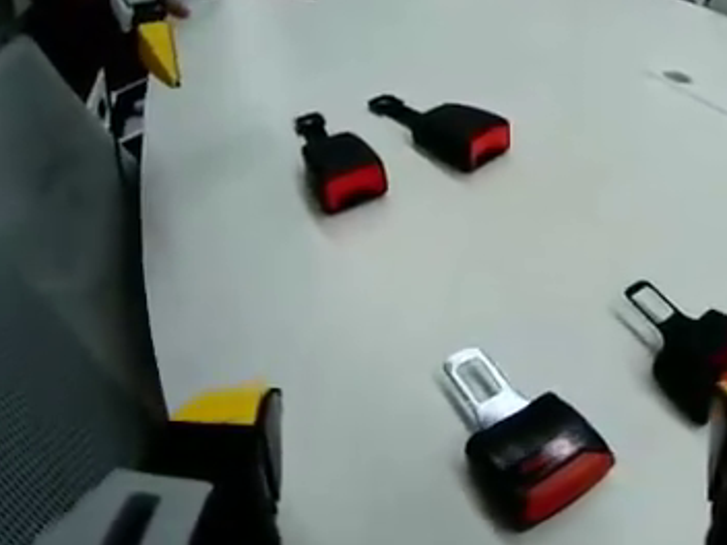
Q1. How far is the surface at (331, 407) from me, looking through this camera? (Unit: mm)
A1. 205 millimeters.

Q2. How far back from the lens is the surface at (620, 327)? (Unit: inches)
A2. 8 inches.

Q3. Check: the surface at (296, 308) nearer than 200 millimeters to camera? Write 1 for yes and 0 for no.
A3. 0

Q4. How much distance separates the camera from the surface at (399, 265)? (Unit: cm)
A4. 26 centimeters.

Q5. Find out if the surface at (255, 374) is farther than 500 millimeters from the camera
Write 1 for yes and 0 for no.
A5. 0

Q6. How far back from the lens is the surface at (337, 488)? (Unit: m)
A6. 0.18 meters.

